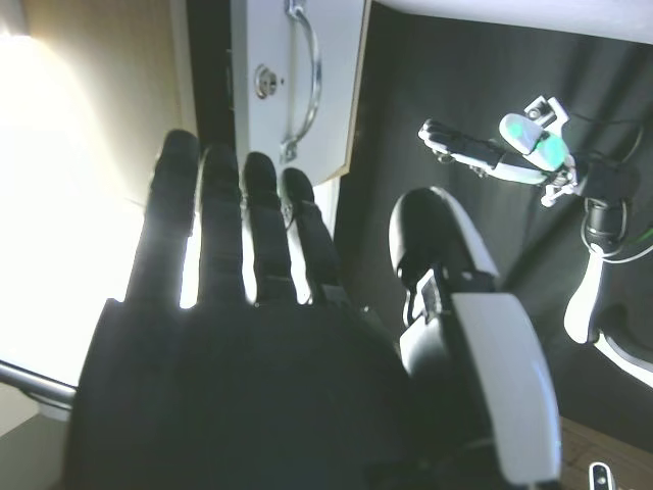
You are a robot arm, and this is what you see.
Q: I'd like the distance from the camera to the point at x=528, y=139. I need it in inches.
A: 16.7 inches.
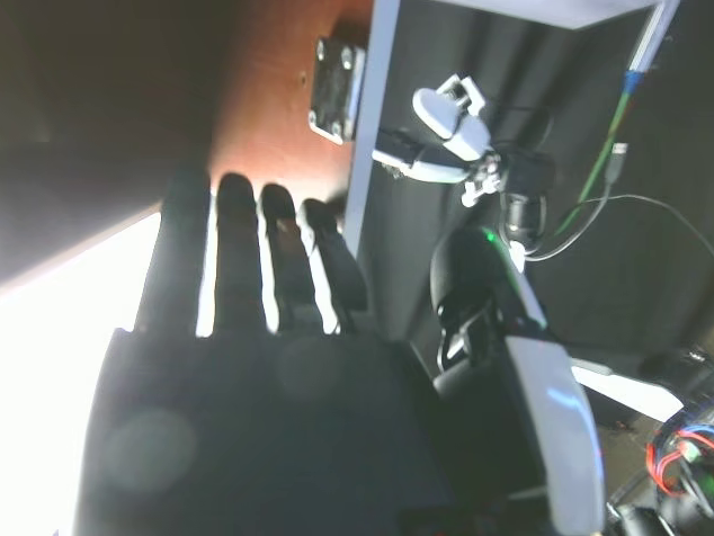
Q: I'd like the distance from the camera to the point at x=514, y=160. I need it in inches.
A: 19.5 inches.
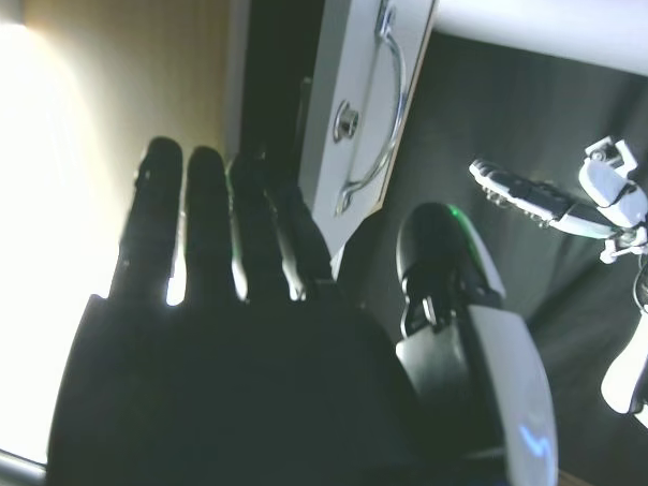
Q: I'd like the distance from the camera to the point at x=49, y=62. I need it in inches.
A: 9.9 inches.
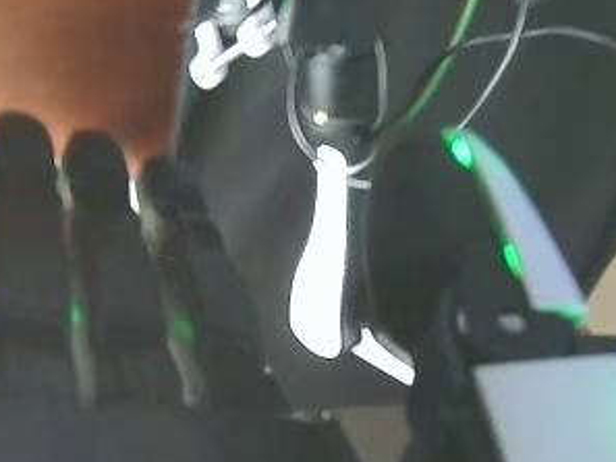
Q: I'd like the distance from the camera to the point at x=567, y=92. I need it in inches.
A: 41.3 inches.
